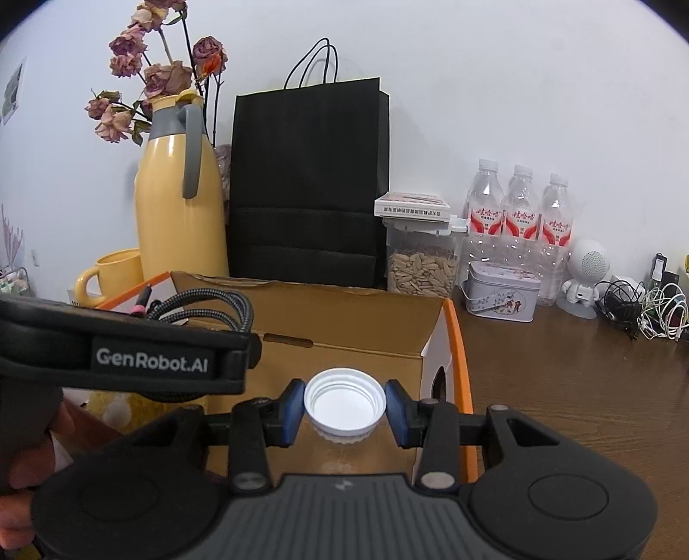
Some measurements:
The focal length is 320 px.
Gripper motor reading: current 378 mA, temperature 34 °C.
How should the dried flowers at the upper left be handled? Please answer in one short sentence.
Hold them gently by the stems, as the dry petals may crumble easily.

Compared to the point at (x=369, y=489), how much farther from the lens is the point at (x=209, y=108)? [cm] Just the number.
46.3

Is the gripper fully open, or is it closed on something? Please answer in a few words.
Closed on a white cap.

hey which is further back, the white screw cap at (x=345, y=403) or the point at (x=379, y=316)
point at (x=379, y=316)

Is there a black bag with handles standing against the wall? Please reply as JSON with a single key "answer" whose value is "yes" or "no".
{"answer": "yes"}

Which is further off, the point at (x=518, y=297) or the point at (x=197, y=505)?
point at (x=518, y=297)

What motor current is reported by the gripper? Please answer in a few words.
378 mA

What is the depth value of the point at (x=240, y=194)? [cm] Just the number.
48.6

